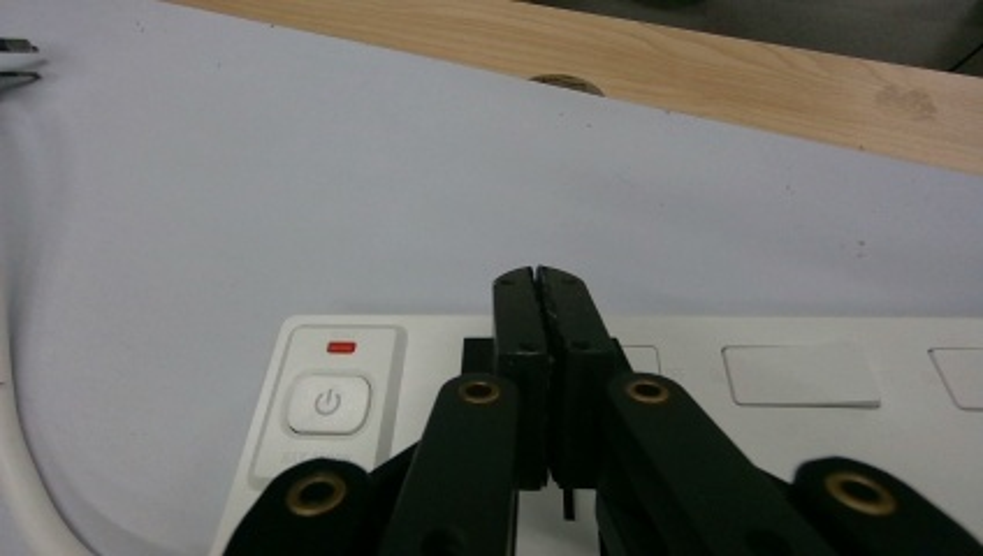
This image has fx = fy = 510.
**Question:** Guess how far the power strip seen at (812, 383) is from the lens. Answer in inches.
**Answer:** 4.2 in

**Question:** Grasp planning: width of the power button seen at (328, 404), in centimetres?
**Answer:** 1.3 cm

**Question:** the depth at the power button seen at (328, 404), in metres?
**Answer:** 0.110 m

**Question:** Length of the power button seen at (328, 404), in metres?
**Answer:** 0.018 m

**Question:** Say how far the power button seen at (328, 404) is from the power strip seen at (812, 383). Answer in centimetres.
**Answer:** 10.5 cm

